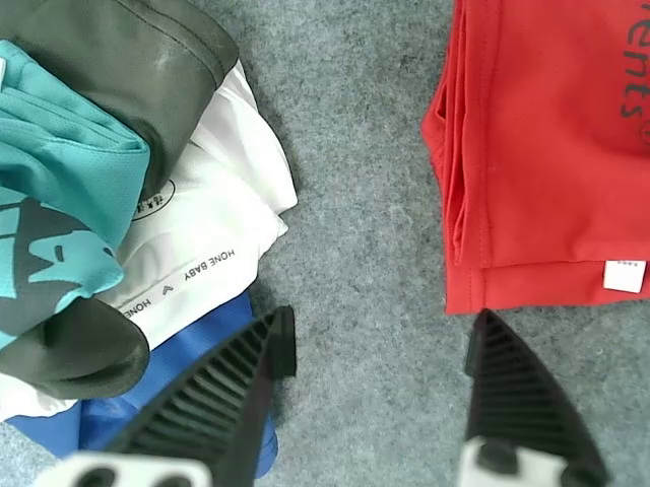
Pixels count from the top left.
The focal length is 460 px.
> Which one is deeper in the image, pixel <490, 300> or pixel <531, 438>?
pixel <490, 300>
> Roughly how far is pixel <24, 118> from pixel <497, 380> in the actual scene?
20.6 cm
> If you stretched a string from pixel <531, 438> straight to pixel <490, 300>, how long would it be?
15.9 cm
> How far does the camera sit from pixel <22, 336>?
13.8 cm
